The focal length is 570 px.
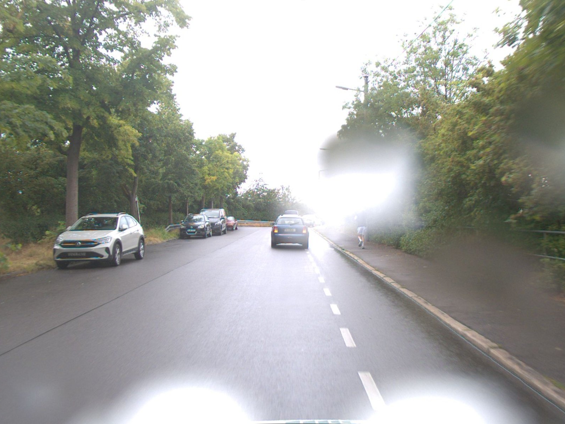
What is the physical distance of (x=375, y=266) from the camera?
16451 millimetres

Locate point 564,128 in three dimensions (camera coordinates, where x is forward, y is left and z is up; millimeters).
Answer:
(5331, -2677, 752)

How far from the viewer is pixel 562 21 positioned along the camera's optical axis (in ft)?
12.9

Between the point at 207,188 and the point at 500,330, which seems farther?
the point at 207,188

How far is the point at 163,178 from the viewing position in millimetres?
38060

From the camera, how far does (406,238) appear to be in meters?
21.5

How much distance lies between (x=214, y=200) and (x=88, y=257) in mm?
44398

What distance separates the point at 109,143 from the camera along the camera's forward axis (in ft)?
71.0

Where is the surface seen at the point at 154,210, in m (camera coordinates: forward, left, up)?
(51.70, 11.55, 0.12)

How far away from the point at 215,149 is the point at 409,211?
34.6 m

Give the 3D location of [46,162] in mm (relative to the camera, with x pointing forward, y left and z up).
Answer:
(27044, 11027, 2194)

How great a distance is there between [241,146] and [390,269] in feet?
170

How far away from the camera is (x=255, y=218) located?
3109 inches

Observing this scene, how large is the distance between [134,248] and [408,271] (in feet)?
28.9

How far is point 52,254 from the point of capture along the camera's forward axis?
1804 centimetres

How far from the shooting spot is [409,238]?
68.8ft

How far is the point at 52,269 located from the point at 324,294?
9355 mm

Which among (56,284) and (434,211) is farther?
(434,211)

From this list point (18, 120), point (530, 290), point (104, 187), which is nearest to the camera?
point (530, 290)

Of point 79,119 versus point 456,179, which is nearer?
point 456,179

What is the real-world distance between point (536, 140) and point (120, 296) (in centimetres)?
734

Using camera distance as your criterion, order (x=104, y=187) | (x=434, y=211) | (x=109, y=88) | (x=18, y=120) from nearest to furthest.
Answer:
(x=18, y=120) < (x=434, y=211) < (x=109, y=88) < (x=104, y=187)

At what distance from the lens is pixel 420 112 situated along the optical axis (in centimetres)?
2806
